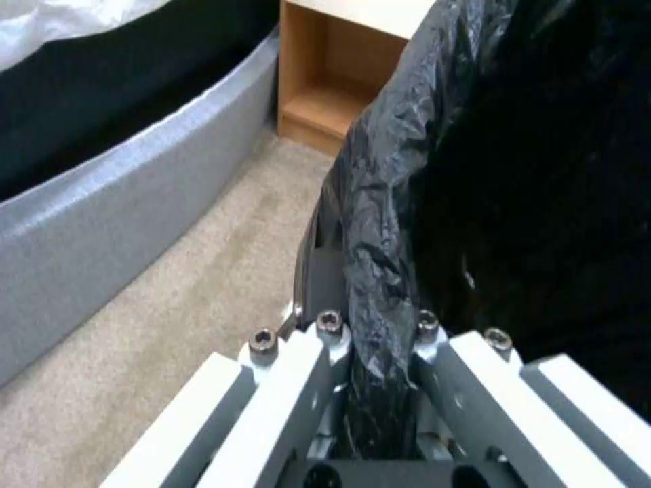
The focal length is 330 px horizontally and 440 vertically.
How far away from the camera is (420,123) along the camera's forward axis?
126 millimetres

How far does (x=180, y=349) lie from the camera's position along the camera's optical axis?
538 mm

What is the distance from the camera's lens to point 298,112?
0.919m

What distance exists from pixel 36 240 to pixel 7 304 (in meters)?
0.073

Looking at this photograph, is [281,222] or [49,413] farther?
[281,222]

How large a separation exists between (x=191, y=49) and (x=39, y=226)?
340 millimetres

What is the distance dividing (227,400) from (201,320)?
1.769ft

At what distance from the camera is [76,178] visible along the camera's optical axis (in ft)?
1.544

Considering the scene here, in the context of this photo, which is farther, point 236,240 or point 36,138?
point 236,240

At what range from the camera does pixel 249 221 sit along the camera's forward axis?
735 millimetres

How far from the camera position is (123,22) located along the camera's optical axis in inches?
18.63

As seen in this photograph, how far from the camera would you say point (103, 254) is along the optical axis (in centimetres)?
52.5

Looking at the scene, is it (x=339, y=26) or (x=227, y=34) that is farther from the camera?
(x=339, y=26)

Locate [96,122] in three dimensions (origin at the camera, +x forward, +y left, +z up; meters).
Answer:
(0.488, 0.341, 0.135)

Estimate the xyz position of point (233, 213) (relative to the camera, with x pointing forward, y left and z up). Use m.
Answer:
(0.741, 0.205, 0.049)

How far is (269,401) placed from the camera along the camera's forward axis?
72mm

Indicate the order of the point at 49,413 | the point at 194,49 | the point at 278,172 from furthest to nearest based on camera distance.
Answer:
the point at 278,172 > the point at 194,49 > the point at 49,413

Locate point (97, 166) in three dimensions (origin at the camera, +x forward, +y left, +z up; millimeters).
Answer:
(492, 342, 86)

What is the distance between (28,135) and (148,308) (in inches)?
10.02

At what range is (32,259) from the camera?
0.437 meters

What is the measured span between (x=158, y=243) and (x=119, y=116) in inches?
7.17

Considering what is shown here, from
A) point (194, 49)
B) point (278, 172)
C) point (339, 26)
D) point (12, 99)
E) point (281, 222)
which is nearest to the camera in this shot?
point (12, 99)

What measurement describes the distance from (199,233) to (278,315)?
0.758 ft
